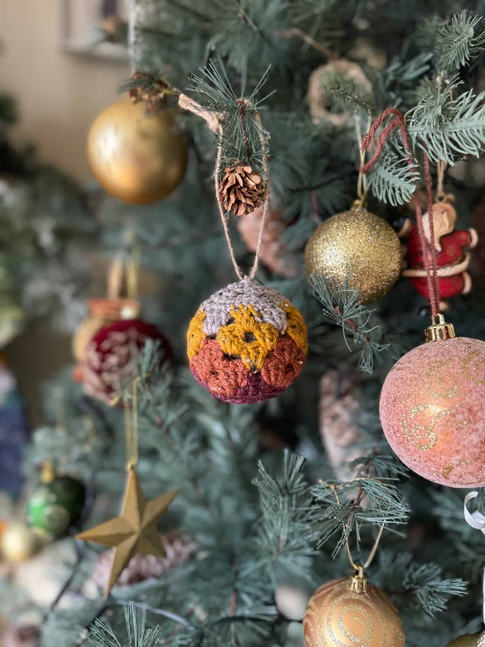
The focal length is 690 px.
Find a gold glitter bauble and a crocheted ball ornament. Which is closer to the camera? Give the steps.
Gold glitter bauble: pixel (136, 152), depth ≈ 51.1 cm
Crocheted ball ornament: pixel (246, 343), depth ≈ 38.9 cm
Compare the depths: 38.9 < 51.1
Answer: crocheted ball ornament
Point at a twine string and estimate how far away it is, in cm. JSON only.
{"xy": [424, 241], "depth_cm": 41.4}
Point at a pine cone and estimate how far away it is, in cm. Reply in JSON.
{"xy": [339, 421], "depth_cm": 55.8}
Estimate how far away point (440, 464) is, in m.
0.374
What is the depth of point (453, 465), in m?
0.372
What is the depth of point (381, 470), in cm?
44.5
